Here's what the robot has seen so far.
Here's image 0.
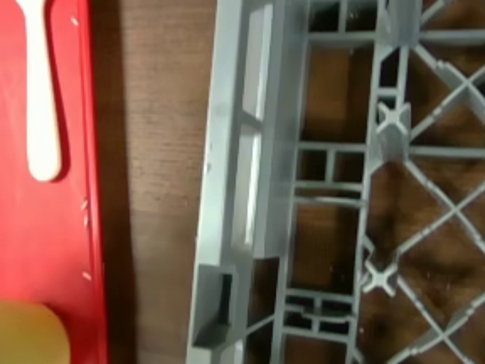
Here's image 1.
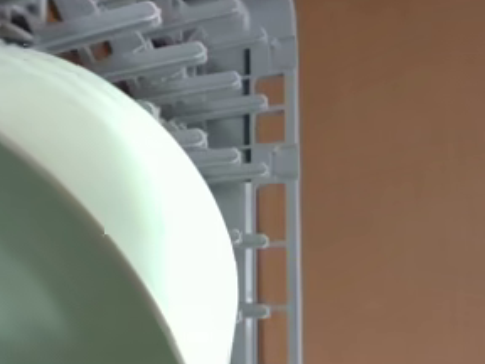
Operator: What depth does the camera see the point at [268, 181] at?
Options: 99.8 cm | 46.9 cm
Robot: 46.9 cm
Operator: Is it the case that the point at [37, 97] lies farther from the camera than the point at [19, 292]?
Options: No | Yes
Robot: No
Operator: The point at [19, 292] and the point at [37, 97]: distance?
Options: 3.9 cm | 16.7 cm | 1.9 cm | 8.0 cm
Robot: 8.0 cm
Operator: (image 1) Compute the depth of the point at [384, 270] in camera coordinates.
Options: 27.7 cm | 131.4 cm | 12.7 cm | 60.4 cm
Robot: 60.4 cm
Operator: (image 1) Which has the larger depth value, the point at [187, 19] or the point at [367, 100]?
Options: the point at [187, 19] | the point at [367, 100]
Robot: the point at [367, 100]
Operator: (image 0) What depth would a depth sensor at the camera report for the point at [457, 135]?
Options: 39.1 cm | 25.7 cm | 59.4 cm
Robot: 25.7 cm
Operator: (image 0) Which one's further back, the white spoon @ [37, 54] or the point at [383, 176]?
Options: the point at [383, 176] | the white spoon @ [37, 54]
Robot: the white spoon @ [37, 54]
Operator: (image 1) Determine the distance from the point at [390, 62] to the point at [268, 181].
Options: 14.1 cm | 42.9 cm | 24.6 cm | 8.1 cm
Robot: 24.6 cm
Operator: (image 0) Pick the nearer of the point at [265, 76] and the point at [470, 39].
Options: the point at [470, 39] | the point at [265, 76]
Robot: the point at [265, 76]
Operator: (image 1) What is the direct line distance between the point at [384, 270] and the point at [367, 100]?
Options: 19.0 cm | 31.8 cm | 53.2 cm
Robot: 19.0 cm
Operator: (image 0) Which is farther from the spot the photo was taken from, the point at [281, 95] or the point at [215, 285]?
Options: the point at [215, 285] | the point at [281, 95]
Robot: the point at [281, 95]
